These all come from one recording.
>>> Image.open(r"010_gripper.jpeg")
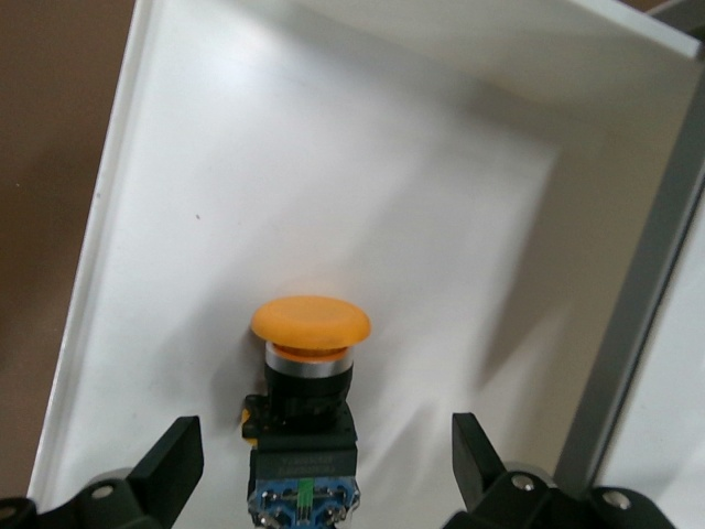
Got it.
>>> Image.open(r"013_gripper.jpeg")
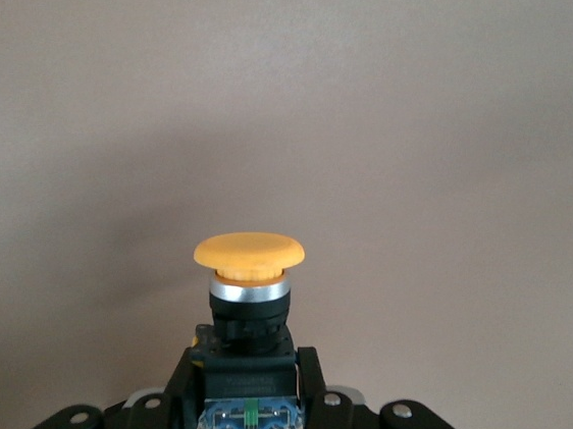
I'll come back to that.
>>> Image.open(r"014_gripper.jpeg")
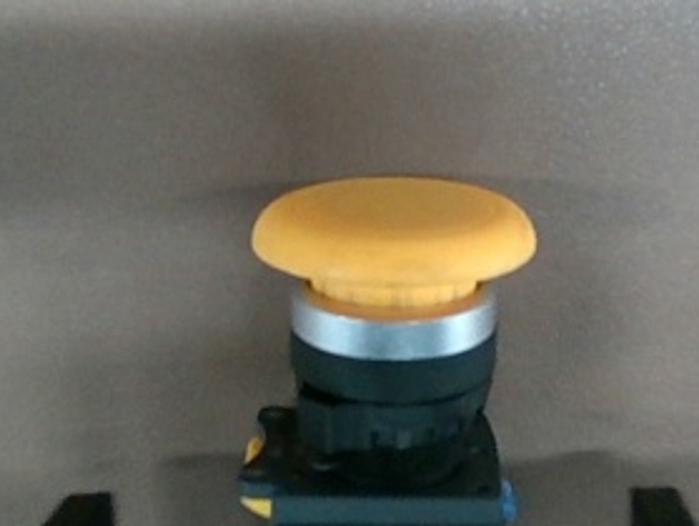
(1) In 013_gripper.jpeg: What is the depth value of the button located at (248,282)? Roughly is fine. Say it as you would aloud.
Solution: one hundred twenty-three millimetres
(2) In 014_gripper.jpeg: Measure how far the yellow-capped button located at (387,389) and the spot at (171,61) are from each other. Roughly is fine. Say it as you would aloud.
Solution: sixty millimetres
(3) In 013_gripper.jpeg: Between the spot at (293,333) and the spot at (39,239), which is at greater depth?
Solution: the spot at (293,333)
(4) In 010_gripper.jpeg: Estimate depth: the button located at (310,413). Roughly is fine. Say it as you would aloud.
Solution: one hundred twenty-one millimetres
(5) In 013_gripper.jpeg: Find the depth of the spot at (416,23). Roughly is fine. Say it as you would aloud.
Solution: three hundred seventy-nine millimetres
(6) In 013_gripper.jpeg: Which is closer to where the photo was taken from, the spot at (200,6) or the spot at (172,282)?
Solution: the spot at (200,6)
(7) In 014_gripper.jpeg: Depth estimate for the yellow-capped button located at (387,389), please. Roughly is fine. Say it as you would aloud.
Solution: one hundred twenty-eight millimetres
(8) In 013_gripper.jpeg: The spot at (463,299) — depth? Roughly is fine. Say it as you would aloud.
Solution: four hundred seventy-four millimetres
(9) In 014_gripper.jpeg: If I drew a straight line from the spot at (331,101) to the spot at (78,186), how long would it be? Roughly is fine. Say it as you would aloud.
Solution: forty-one millimetres
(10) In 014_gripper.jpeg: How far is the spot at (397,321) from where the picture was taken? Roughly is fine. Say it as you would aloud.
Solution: one hundred twenty-five millimetres
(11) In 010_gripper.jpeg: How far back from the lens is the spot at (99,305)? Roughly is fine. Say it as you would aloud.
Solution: one hundred thirty-eight millimetres
